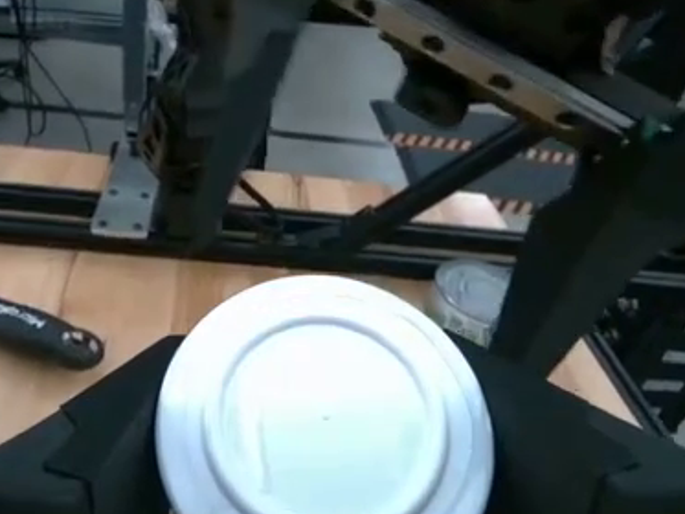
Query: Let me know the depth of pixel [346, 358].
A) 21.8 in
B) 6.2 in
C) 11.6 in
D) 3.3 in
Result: D
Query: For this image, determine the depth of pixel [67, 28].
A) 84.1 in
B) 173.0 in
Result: A
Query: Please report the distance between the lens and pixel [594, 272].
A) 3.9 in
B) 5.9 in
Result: B
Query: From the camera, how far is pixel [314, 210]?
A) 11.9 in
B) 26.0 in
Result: B
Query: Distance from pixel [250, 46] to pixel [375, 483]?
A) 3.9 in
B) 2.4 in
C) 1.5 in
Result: A
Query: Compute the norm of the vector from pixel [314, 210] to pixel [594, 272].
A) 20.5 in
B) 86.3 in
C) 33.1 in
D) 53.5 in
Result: A
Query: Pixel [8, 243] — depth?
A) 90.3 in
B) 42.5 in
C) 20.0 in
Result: C
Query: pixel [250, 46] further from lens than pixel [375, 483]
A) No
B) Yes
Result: B
